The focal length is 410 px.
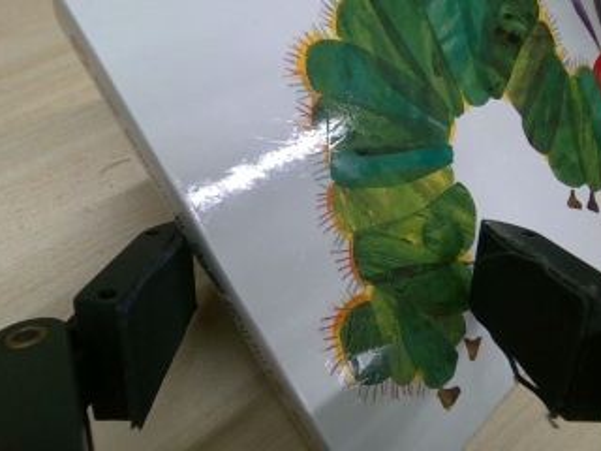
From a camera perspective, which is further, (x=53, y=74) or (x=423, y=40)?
(x=53, y=74)

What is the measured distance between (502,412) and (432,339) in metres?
0.052

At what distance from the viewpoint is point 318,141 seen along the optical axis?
80mm

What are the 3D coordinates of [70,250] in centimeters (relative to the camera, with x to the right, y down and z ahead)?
(-6.2, 0.7, 10.8)

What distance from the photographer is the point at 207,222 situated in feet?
0.236

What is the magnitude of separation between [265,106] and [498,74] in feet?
0.221

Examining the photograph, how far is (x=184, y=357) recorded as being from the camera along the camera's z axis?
0.106 meters

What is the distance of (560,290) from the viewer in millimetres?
69

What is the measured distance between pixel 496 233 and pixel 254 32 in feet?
0.211

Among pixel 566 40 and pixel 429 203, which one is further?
pixel 566 40

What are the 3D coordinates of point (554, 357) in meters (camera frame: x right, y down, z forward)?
(0.045, 0.023, 0.071)

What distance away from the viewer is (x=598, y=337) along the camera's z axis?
65 millimetres

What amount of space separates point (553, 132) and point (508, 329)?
0.193 feet

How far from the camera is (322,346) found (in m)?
0.078

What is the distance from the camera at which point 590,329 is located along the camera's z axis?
0.065m

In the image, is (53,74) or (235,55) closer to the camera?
(235,55)

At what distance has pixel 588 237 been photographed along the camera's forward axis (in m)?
0.112

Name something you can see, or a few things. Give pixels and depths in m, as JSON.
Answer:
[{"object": "book", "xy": [389, 188], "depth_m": 0.087}]
